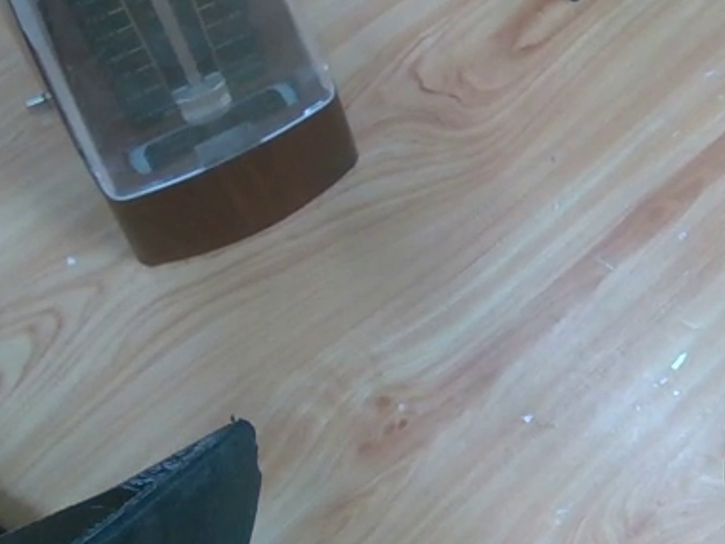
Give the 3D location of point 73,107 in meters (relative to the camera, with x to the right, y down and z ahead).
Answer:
(-0.073, -0.042, 0.231)

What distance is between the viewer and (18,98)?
33.9 centimetres

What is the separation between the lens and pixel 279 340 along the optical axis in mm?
328

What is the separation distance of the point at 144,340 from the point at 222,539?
20.4 cm

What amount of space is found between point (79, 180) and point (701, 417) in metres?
0.264

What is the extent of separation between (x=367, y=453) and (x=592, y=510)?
0.311ft

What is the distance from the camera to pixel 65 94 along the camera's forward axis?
8.90 inches

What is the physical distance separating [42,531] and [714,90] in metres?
0.336

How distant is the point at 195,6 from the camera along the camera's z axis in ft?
0.709

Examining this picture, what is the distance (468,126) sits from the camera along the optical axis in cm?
34.5

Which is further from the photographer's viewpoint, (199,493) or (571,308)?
(571,308)

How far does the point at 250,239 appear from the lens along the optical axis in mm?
334

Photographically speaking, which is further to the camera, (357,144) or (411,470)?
(357,144)

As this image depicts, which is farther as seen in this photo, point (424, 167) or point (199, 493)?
point (424, 167)

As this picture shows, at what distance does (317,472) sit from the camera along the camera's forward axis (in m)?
0.320

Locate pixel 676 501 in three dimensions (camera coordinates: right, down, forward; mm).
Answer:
(130, 95, 322)

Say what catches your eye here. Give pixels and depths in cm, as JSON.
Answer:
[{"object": "wooden metronome", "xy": [163, 54], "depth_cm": 22.6}]

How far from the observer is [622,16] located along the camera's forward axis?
0.356 meters
